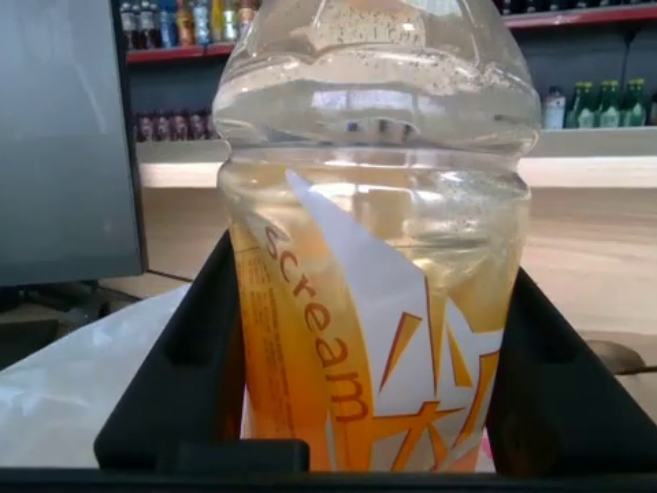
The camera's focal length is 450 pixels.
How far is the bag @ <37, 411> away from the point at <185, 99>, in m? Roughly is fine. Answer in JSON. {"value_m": 1.83}
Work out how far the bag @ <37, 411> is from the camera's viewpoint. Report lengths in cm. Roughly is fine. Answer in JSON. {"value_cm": 13}
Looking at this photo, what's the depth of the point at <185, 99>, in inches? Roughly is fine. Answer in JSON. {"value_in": 70}
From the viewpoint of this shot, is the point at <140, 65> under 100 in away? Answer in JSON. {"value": true}
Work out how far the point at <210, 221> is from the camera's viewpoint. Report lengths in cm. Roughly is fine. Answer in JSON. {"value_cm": 45}
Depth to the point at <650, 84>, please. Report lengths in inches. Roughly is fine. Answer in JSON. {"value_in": 61}
